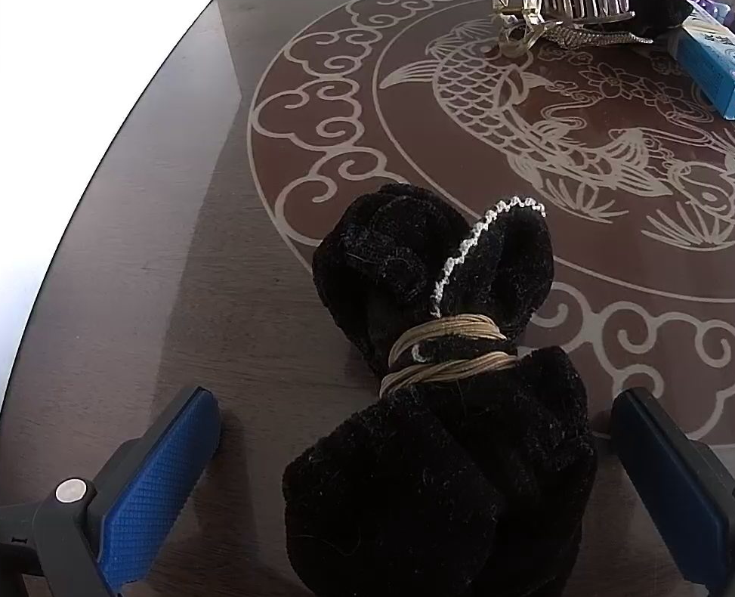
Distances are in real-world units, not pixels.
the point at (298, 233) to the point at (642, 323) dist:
11 centimetres
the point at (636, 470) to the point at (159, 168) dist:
20 centimetres
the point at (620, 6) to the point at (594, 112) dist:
6 centimetres
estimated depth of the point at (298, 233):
15 centimetres
